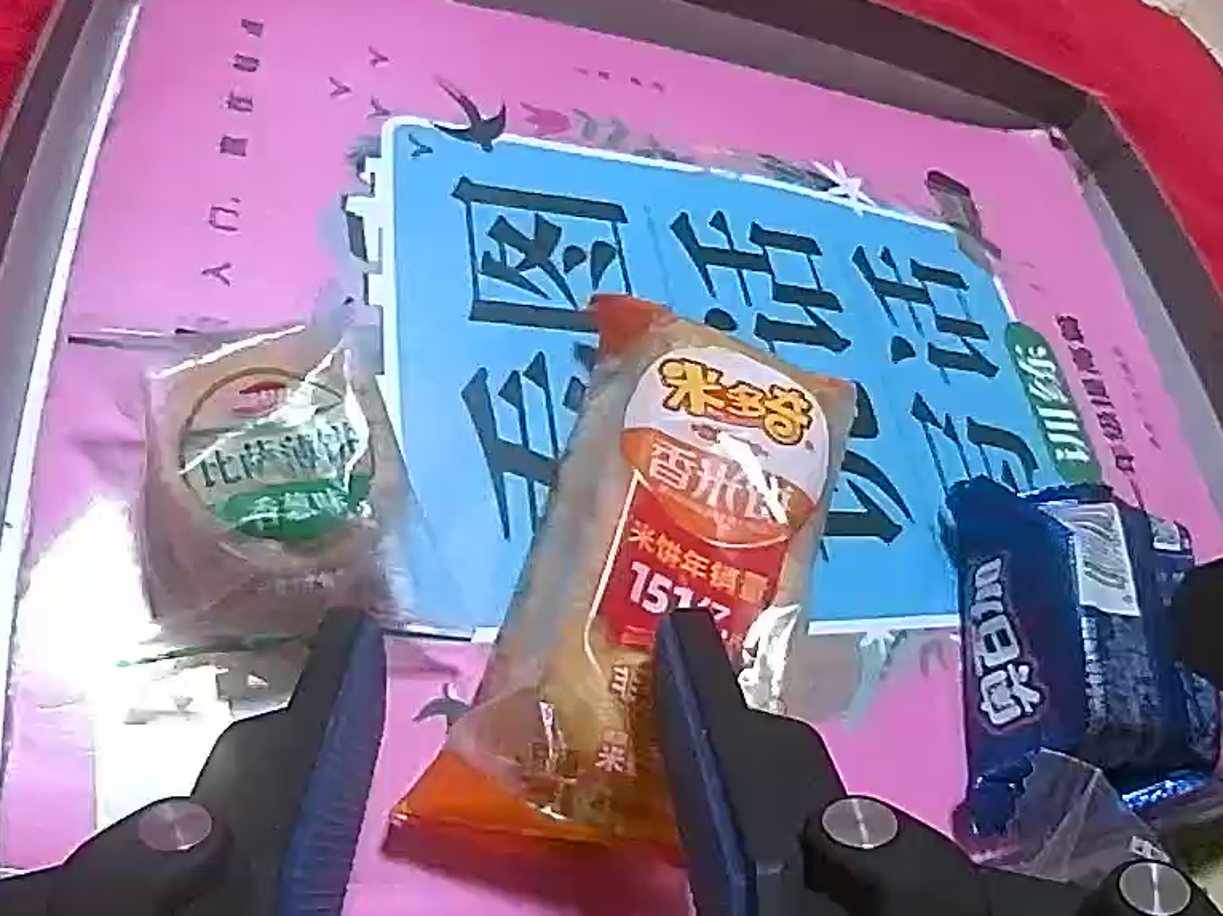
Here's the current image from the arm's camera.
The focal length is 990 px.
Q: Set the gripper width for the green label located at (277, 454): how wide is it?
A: 2.6 centimetres.
